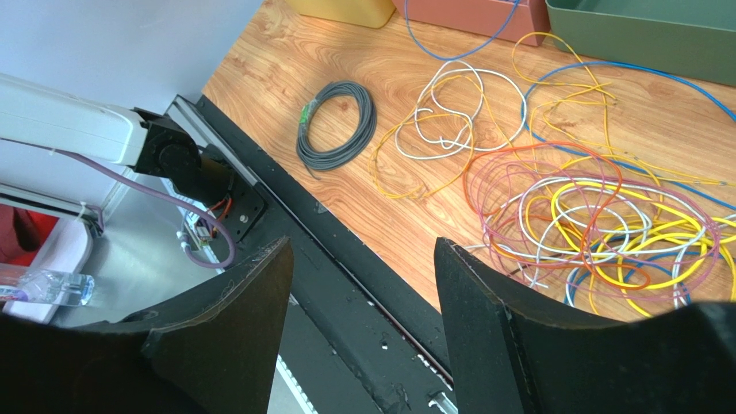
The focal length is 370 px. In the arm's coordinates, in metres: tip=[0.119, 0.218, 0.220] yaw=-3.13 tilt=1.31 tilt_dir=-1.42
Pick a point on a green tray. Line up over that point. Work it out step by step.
Green tray: pixel (670, 36)
Going straight down, the gripper lands at: (485, 306)
Error right in the image ~ 0.168 m
Error up in the image ~ 0.173 m
Image right, in the arm's axes = (cos(yaw), sin(yaw)) = (cos(-3.13), sin(-3.13)) = (-1.000, -0.012)
Image up, in the arm's axes = (-sin(yaw), cos(yaw)) = (0.012, -1.000)
Move = error right * image right + error up * image up = 0.168 * (-1.000, -0.012) + 0.173 * (0.012, -1.000) = (-0.166, -0.175) m
Goal = tip + move = (0.119, 0.218) + (-0.166, -0.175) = (-0.047, 0.043) m
Distance to move = sqrt((-0.166)**2 + (-0.175)**2) = 0.241 m
Lined up to begin with (within 0.02 m)? 0.241 >= 0.02, so no
